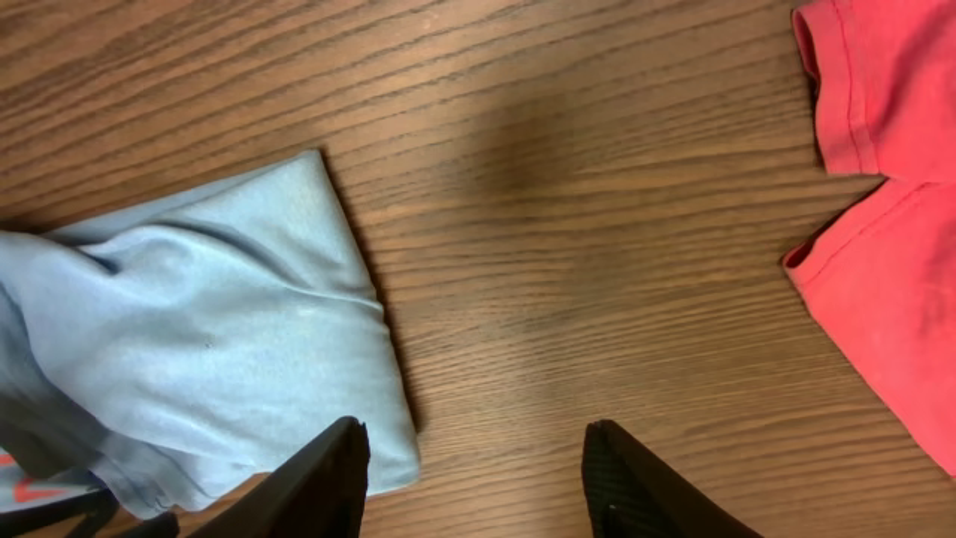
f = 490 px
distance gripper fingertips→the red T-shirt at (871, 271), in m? 0.251
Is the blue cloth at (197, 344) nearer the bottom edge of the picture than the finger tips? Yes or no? no
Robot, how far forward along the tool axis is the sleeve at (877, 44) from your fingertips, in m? 0.151
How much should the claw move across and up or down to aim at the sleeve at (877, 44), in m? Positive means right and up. [0.168, 0.073]
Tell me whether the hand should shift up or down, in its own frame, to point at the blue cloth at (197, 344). down
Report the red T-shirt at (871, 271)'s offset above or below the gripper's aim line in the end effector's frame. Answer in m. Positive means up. -0.031
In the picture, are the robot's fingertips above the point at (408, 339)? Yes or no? no
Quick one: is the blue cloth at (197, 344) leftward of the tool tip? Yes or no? yes
